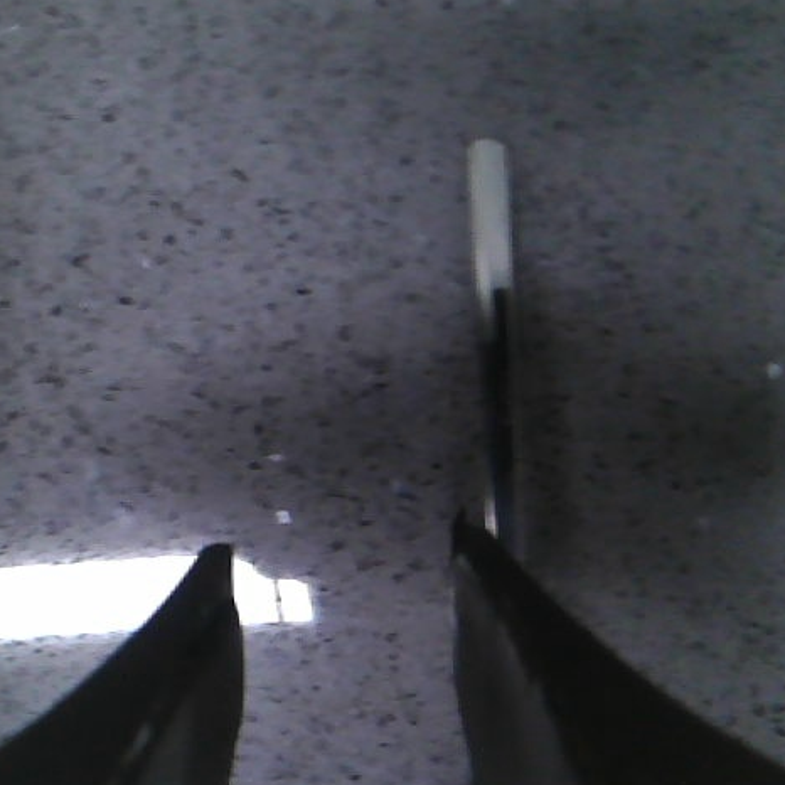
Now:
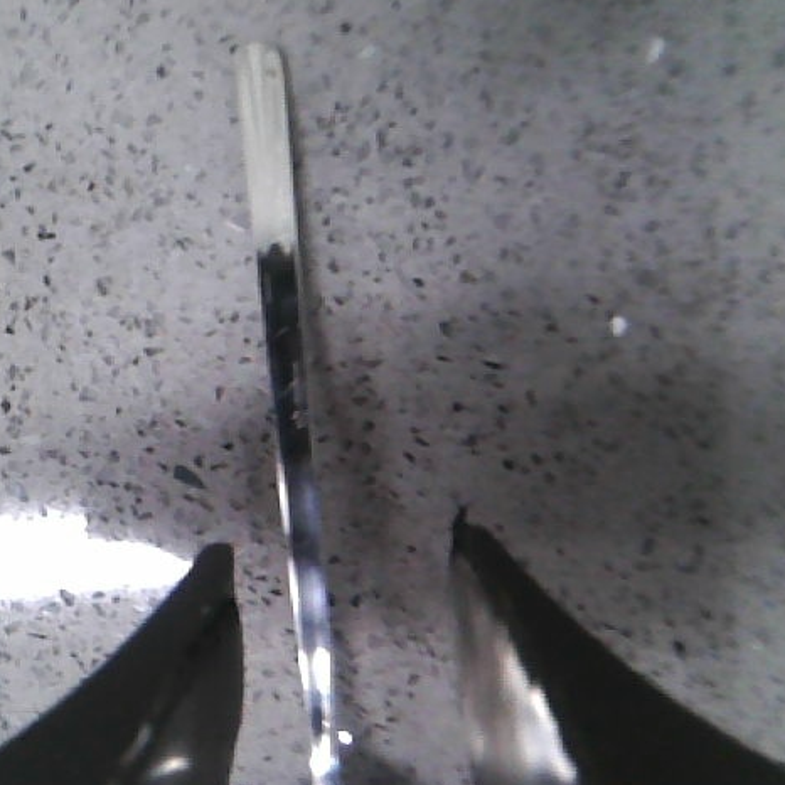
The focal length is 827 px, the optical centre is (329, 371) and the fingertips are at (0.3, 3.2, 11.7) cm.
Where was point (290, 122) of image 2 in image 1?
[509, 200]
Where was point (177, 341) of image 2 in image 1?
[401, 377]
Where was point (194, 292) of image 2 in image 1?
[418, 337]
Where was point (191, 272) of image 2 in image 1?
[417, 321]
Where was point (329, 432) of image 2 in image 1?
[523, 454]
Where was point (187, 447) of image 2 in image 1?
[404, 466]
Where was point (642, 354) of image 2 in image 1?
out of view
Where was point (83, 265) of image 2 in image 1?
[330, 315]
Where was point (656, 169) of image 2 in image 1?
out of view
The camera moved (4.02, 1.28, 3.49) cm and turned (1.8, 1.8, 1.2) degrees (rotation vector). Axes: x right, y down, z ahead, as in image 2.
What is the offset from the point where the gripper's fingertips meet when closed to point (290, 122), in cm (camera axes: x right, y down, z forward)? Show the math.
Match in image 1: (509, 200)
Lens distortion: small
With the camera's turn undone = (509, 200) rotated by (-1.8, -1.8, -1.2) degrees = (478, 224)
Parallax in x = 478 - 290 = 188 px
Pixels from centre = 478 - 329 = 149 px
Depth = (focal length · move right - pixels from centre · move ahead) / parallax = (827 · 4.02 - 149 · 3.49) / 188 = (3324.54 - 520.01) / 188 = 2804.53 / 188 = 14.9 cm
Right of the camera = (x - centre x) · depth / focal length = (290 - 329) · 14.9 / 827 = -0.7 cm
Down from the camera = (y - centre y) · depth / focal length = (122 - 371) · 14.9 / 827 = -4.5 cm
From the fingertips = (right, down, depth) - fingertips = (-0.7, -4.5, 14.9) - (0.3, 3.2, 11.7) = (-1.0, -7.7, 3.2) cm
Between the fingers? no
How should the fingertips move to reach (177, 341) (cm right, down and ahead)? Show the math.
Match in image 1: (401, 377)
Lens distortion: small
With the camera's turn undone = (401, 377) rotated by (-1.8, -1.8, -1.2) degrees = (375, 402)
Parallax in x = 375 - 177 = 198 px
Pixels from centre = 375 - 329 = 46 px
Depth = (focal length · move right - pixels from centre · move ahead) / parallax = (827 · 4.02 - 46 · 3.49) / 198 = (3324.54 - 160.54) / 198 = 3164 / 198 = 16.0 cm
Right of the camera = (x - centre x) · depth / focal length = (177 - 329) · 16.0 / 827 = -2.9 cm
Down from the camera = (y - centre y) · depth / focal length = (341 - 371) · 16.0 / 827 = -0.6 cm
From the fingertips = (right, down, depth) - fingertips = (-2.9, -0.6, 16.0) - (0.3, 3.2, 11.7) = (-3.2, -3.8, 4.3) cm
Between the fingers? no
